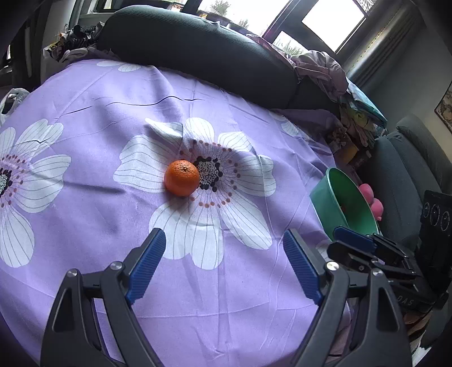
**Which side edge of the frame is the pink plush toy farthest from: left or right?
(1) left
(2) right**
1

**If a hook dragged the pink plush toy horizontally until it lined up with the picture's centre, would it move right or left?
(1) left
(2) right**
1

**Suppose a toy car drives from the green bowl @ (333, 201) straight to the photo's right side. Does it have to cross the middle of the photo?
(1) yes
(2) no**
2

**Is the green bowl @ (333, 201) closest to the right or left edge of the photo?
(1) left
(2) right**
2

